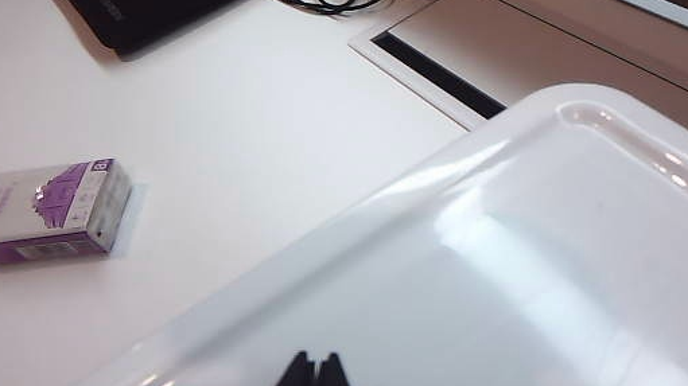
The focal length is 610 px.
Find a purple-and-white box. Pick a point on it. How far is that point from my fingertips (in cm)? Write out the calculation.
Where the fingertips would meet: pixel (319, 378), depth ≈ 9.6 cm
Purple-and-white box: pixel (62, 210), depth ≈ 34.0 cm
Ahead = object depth − fingertip depth = 34.0 − 9.6 = 24.4 cm
Right of the fingertips ≈ -16.4 cm
Down from the fingertips ≈ 0.2 cm
Total distance = √(ahead² + right² + down²) = √(24.4² + (-16.4)² + 0.2²) = 29.4 cm
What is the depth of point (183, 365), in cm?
25.1
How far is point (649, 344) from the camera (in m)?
0.233
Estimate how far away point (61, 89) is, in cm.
47.4
